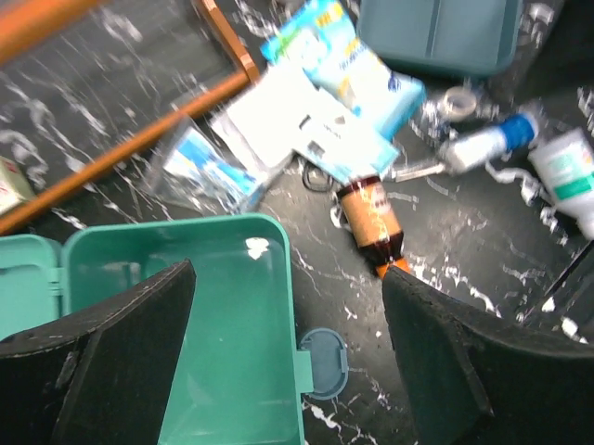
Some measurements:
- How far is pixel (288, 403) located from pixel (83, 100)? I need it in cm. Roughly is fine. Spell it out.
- thirty-eight centimetres
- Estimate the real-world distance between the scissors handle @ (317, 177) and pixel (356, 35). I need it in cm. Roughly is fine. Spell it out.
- fifteen centimetres
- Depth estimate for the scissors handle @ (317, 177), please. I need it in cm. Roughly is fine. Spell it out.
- thirty-seven centimetres
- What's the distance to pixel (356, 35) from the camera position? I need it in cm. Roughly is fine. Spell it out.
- thirty-six centimetres
